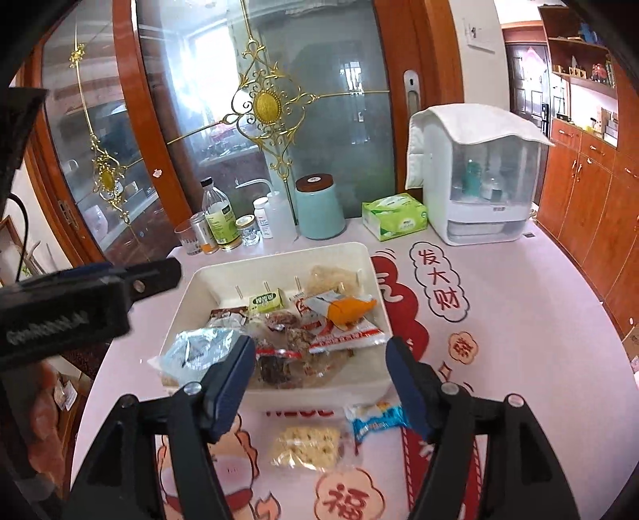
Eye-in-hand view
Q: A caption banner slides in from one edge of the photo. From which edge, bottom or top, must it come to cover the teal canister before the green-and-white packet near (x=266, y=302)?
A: top
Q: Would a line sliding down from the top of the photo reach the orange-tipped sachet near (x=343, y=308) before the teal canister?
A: no
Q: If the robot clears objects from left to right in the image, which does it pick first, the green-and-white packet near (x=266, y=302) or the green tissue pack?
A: the green-and-white packet
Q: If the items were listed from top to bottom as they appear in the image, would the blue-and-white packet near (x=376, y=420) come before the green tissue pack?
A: no
